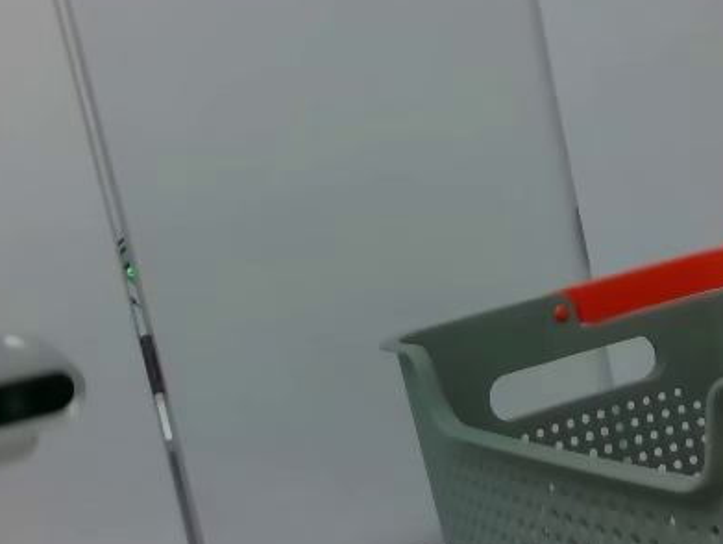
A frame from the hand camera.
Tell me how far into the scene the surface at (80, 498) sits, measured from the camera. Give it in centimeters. It's roughly 78.8 cm from the lens.
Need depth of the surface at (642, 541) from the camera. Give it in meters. That's 0.393 m.
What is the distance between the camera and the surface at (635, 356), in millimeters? Its depth is about 889 mm.
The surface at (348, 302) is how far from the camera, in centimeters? Somewhere near 84.1 cm.
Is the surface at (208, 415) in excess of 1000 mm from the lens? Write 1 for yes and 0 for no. 0
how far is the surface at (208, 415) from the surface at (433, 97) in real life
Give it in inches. Estimated: 11.6 in.
